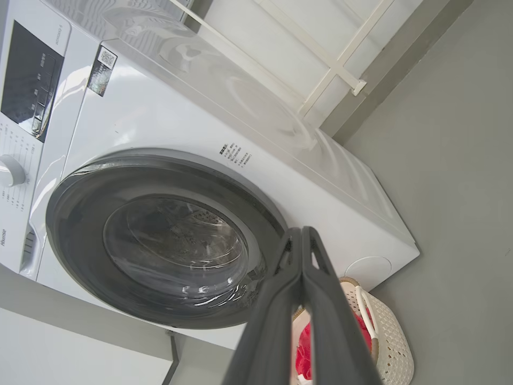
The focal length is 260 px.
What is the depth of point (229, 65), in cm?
72.2
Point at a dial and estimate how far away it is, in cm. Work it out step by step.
Pixel: (5, 171)
Edges: (3, 155), (11, 187)
Apparent size = √((11 - 3)² + (187 - 155)²) = 33 px
Real size ≈ 5.7 cm
Distance = focal length × real size / apparent size = 260 × 5.7 / 33 = 44.9 cm
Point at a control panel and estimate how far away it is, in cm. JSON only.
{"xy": [31, 80], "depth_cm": 37.6}
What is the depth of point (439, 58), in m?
0.952
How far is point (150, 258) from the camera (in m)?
0.635
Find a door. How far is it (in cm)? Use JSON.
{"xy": [164, 246], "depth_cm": 61.8}
